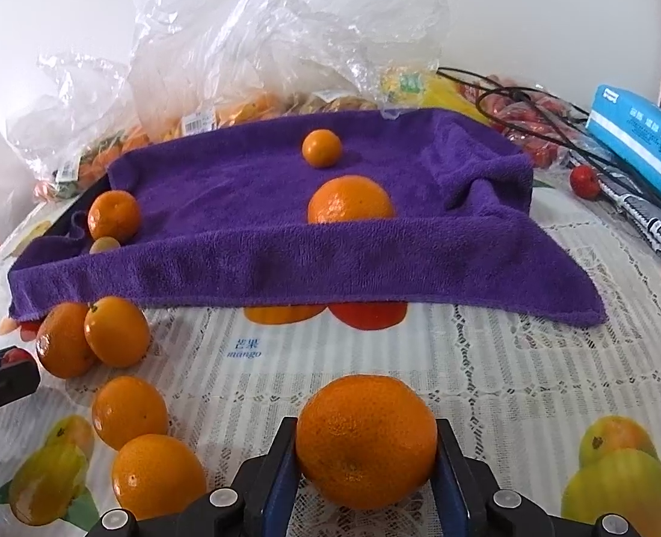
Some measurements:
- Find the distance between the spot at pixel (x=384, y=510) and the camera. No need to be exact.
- From the lens, the spot at pixel (x=384, y=510) is about 98 mm away.
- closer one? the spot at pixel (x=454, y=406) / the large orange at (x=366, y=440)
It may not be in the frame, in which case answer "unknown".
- Depth-wise, of the spot at pixel (x=454, y=406) and the large orange at (x=366, y=440), the nearer is the large orange at (x=366, y=440).
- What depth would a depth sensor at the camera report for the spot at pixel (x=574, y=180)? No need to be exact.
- The spot at pixel (x=574, y=180) sits 242 mm from the camera.
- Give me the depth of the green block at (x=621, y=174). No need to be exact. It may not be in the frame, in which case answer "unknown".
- unknown
